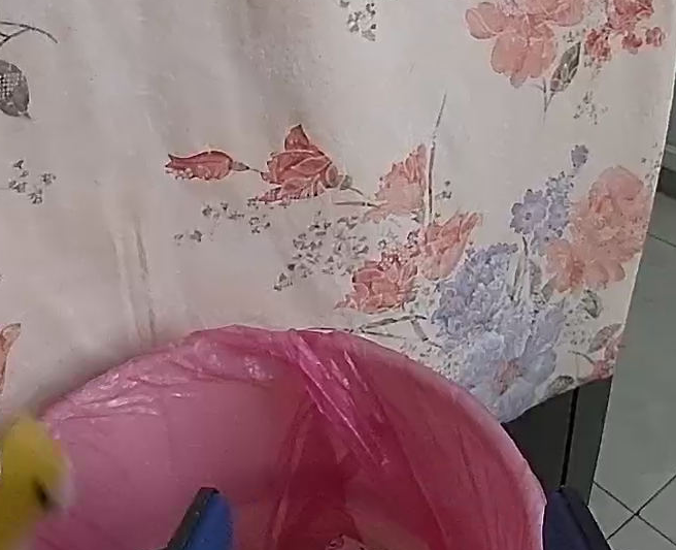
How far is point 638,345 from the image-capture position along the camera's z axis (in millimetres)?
1254

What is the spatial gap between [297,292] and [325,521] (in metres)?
0.136

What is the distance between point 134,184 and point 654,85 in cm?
41.9

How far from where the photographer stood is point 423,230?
0.404 m

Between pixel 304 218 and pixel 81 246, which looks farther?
pixel 304 218

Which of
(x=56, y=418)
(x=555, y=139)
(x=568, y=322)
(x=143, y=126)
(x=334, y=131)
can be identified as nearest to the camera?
(x=56, y=418)

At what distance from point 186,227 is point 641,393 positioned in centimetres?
107.5

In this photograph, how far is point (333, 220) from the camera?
1.202ft

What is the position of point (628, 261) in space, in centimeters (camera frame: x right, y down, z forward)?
(27.2, -1.7, 55.6)

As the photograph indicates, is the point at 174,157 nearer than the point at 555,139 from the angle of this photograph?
Yes

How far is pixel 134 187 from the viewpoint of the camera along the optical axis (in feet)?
1.031

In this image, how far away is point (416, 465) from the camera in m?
0.279

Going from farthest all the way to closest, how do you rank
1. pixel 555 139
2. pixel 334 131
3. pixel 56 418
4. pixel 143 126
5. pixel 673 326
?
pixel 673 326, pixel 555 139, pixel 334 131, pixel 143 126, pixel 56 418

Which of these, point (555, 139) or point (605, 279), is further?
point (605, 279)

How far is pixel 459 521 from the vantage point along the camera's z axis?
0.882 feet

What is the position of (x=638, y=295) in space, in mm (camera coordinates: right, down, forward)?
(713, 37, 1397)

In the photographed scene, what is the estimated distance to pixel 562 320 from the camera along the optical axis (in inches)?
21.33

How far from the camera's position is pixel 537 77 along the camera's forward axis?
0.417 m

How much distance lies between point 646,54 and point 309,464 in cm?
41.2

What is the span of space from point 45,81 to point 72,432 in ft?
0.544

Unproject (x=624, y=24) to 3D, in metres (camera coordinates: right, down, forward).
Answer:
(0.219, -0.202, 0.435)

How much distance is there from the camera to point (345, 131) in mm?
342

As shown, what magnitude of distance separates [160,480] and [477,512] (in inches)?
6.52
